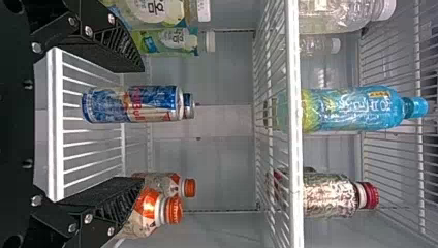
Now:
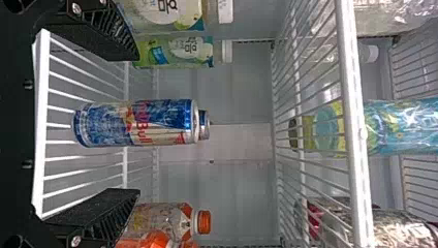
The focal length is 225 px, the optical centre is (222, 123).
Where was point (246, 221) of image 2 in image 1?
[228, 190]
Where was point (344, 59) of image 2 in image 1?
[289, 56]
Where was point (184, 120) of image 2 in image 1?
[170, 102]
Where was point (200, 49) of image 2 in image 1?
[186, 40]
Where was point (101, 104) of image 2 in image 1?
[103, 89]
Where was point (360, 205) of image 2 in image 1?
[294, 164]
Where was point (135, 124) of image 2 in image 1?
[131, 105]
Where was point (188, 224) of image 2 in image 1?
[176, 189]
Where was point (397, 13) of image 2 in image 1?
[339, 19]
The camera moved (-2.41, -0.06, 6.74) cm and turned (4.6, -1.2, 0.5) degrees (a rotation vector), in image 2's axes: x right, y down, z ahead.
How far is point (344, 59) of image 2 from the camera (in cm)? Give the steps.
In image 1: (289, 56)
Lens distortion: small
Without the rotation = (289, 56) rotated by (-4.6, 1.2, -0.5) degrees = (292, 74)
Parallax in x = 292 - 344 = -52 px
Pixels from centre = 292 - 222 = 70 px
Depth = (focal length * move right - pixels from centre * move ahead) / parallax = (225 * (-2.41) - 70 * 6.74) / (-52) = (-542.25 - 471.8) / (-52) = -1014.05 / (-52) = 19.5 cm
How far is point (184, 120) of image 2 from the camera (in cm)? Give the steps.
In image 1: (170, 102)
Lens distortion: small
Without the rotation = (170, 102) rotated by (-4.6, 1.2, -0.5) degrees = (175, 121)
Parallax in x = 175 - 184 = -9 px, too small to triangulate
Estimated depth: about 23.5 cm
